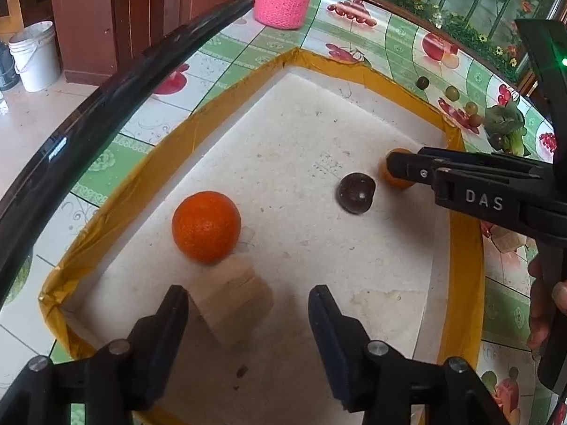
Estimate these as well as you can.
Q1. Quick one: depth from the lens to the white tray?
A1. 5.7in

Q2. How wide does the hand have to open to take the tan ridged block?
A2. 1.1in

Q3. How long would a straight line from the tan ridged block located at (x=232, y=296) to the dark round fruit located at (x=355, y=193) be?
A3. 4.3in

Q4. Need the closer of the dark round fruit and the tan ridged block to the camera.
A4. The tan ridged block

